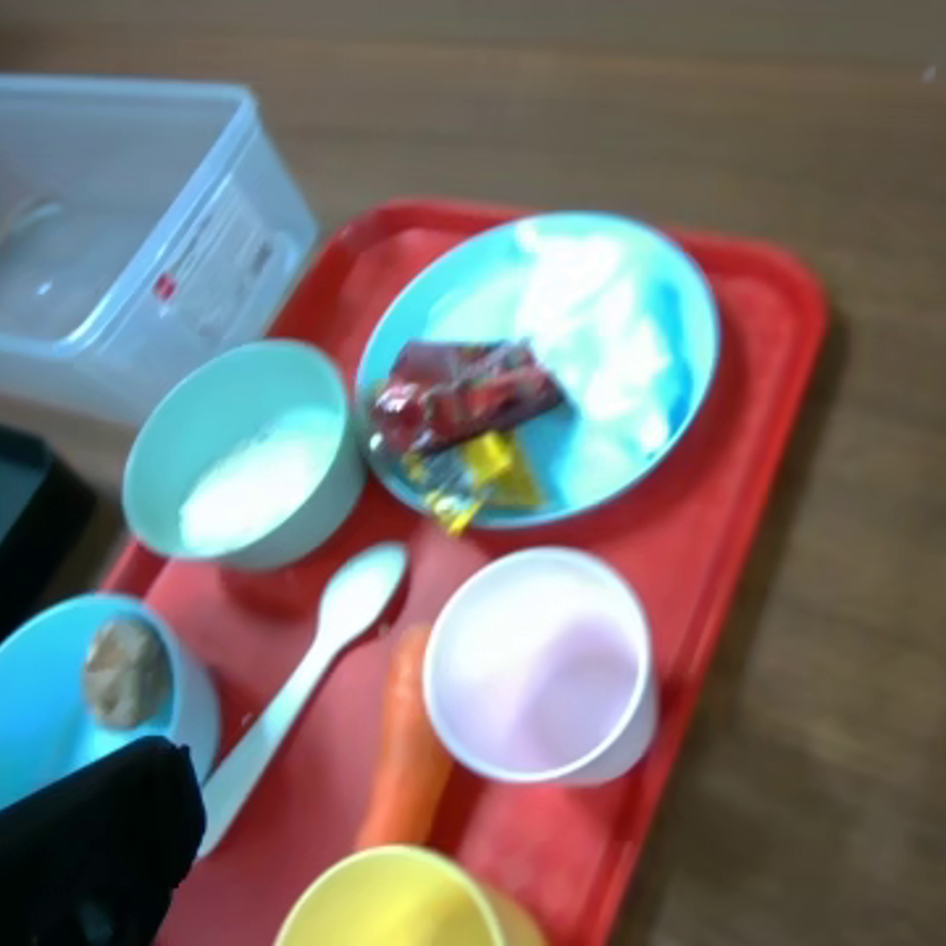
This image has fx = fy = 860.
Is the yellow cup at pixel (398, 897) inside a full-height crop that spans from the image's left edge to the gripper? Yes
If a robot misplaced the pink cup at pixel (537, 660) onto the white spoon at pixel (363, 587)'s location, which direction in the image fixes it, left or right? Right
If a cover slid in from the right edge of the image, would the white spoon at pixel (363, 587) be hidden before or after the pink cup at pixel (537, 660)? After
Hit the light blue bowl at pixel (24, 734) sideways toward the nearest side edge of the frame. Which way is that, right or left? Left
